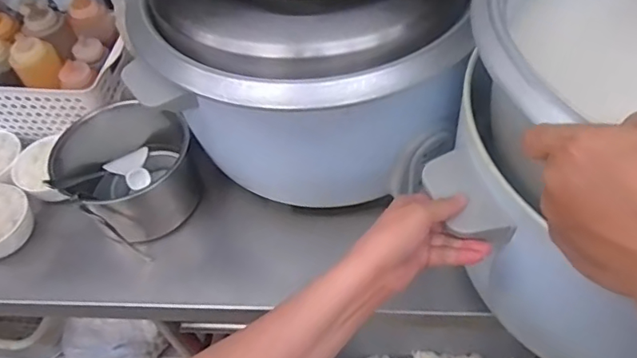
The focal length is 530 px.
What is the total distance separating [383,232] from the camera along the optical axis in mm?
423

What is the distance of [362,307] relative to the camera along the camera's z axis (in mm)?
418

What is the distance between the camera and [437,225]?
1.539ft

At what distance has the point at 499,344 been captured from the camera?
78.2cm

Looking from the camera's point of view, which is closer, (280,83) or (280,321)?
(280,321)

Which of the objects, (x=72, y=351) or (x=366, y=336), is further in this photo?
(x=72, y=351)

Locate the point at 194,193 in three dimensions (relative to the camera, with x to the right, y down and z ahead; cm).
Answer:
(-17.5, 2.1, 76.4)

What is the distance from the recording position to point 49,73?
29.92 inches

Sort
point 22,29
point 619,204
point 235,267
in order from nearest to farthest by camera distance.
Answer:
1. point 619,204
2. point 22,29
3. point 235,267

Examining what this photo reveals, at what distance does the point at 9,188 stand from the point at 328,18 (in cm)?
51.2

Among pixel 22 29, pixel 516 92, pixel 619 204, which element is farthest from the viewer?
pixel 22 29

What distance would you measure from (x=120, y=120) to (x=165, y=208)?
144 millimetres

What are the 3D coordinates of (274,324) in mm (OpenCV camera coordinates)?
(-33, 110, 406)

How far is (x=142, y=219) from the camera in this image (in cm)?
71.8

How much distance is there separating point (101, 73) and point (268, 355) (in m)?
0.54

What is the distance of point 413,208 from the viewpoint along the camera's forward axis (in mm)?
431

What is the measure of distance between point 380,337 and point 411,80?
430 mm

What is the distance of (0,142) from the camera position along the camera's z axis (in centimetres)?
79.9

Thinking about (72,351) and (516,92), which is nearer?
(516,92)

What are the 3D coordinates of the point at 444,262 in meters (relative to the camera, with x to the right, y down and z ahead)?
(0.109, 0.072, 0.453)

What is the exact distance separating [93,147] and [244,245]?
0.883 ft

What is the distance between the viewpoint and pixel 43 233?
2.609 ft

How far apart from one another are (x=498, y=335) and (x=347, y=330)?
454 mm
